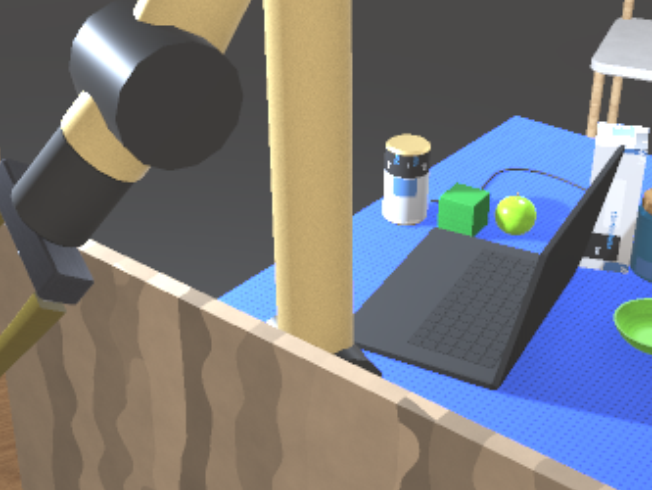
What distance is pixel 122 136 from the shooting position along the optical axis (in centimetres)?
85.0

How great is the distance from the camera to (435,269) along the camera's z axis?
5.365ft

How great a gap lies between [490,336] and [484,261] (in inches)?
7.15

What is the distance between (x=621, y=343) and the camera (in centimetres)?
151.0

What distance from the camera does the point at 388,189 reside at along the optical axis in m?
1.745

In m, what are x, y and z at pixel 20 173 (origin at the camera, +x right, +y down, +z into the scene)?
(-0.255, -0.060, 0.978)

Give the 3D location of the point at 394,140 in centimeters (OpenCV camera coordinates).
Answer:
(10.0, -15.3, 173.6)

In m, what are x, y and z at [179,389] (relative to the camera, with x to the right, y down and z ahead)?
(-0.139, 0.136, 1.121)

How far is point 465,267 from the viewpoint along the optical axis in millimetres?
1641

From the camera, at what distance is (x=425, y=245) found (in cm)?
169.0

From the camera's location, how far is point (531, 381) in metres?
1.439

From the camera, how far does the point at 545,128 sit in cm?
207.0

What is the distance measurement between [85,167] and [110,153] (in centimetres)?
2.4

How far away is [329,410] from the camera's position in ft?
3.258
